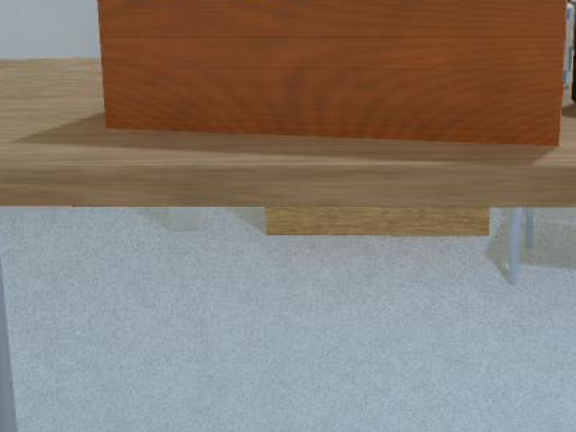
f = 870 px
1. Which one is deeper in the image, pixel (438, 348) or pixel (94, 81)?
Pixel (438, 348).
2. Which is at less depth: pixel (14, 369) or pixel (104, 123)?
Pixel (104, 123).
3. Compare the depth of pixel (263, 23) and pixel (566, 93). Which is farther?
Pixel (566, 93).
4. What is the depth value of pixel (389, 332)? Report lengths in centimetres. No need to be exact.
240 centimeters.
5. Pixel (94, 81) from pixel (389, 332), distance? Report lengths in centimetres. No need to be exact.
149 centimeters.
